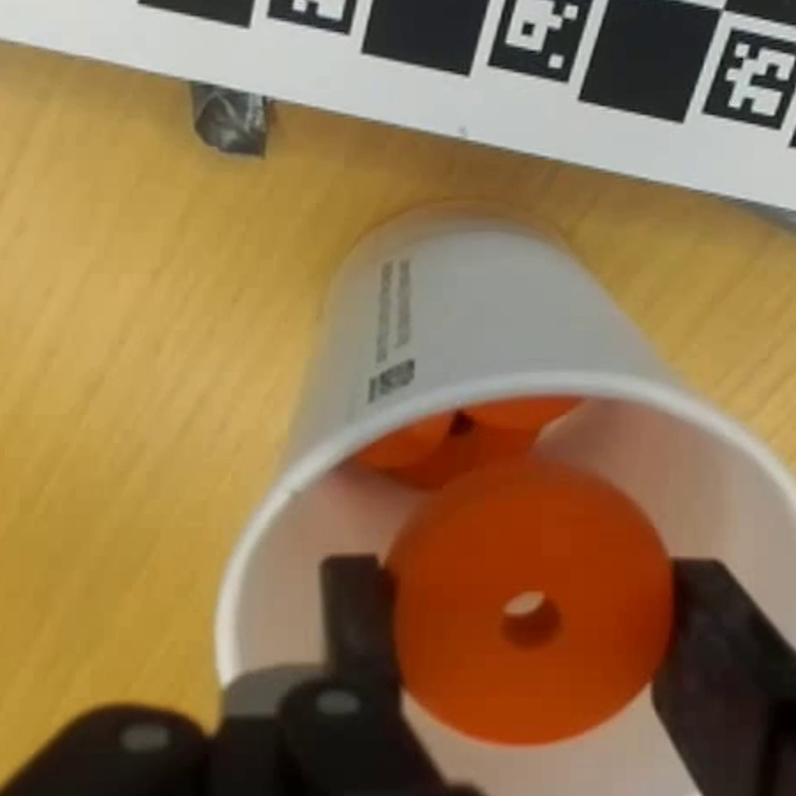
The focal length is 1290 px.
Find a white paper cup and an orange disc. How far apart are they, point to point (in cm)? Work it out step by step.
White paper cup: pixel (472, 318), depth: about 18.8 cm
Orange disc: pixel (526, 551), depth: about 15.9 cm
Offset in the image plane: about 3.2 cm
Depth offset = 18.8 - 15.9 = 2.9 cm
Straight-line distance = sqrt(offset in the image plane^2 + depth offset^2) = sqrt(3.2^2 + 2.9^2) = 4.3 cm
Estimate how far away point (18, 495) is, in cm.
30.3
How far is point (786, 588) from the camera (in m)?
0.180
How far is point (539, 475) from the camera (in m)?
0.158
